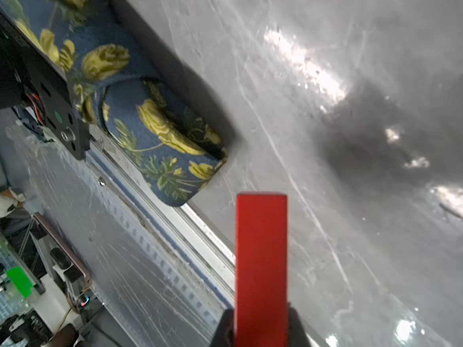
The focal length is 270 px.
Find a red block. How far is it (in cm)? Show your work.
Pixel: (261, 269)
Endpoints: (235, 304), (287, 304)
Span in pixels = 287 - 235 = 52 px
True span ≈ 1.4 cm
Depth = focal length · true span / span in pixels = 270 · 1.4 / 52 = 7.3 cm
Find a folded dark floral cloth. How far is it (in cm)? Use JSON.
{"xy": [128, 105], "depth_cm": 13.6}
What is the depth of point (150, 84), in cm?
14.1
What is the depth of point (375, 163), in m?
0.105
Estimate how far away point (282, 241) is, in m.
0.075
